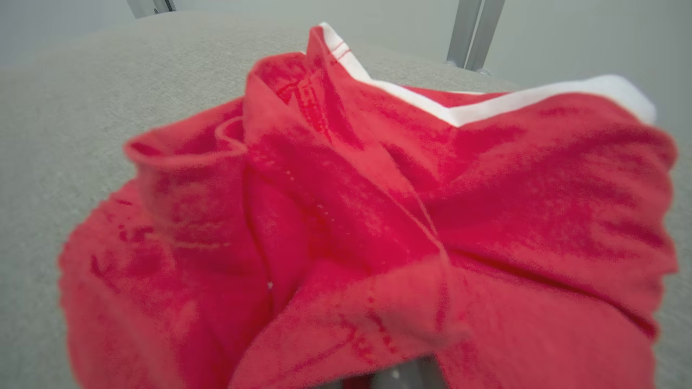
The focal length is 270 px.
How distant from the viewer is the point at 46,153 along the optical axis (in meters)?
0.172

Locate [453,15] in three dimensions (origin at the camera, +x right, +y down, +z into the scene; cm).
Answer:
(19.7, -33.0, 48.1)

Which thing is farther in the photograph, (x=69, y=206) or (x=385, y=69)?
(x=385, y=69)

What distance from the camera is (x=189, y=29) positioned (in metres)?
0.340

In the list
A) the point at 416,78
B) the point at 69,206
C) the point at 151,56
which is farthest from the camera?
the point at 151,56

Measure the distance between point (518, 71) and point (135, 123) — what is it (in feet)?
1.880

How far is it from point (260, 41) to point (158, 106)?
0.472 feet

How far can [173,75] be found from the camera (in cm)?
23.6

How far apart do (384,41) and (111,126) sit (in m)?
0.555

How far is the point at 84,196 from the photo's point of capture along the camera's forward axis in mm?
142

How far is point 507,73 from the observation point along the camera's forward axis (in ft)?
1.603

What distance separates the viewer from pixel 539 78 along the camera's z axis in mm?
463

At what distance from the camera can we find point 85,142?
0.175 metres

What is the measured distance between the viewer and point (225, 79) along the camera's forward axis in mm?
225

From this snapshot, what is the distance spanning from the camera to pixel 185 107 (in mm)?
197

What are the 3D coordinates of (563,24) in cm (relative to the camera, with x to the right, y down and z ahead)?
(33.8, -26.6, 39.7)

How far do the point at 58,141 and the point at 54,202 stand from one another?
0.072 metres

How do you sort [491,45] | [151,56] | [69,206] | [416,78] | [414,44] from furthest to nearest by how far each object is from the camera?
1. [414,44]
2. [491,45]
3. [151,56]
4. [416,78]
5. [69,206]

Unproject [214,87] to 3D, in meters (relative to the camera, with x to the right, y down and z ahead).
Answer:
(-0.108, -0.088, 0.216)

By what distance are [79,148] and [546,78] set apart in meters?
0.625

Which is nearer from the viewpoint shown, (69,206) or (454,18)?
(69,206)

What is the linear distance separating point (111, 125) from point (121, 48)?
198 millimetres
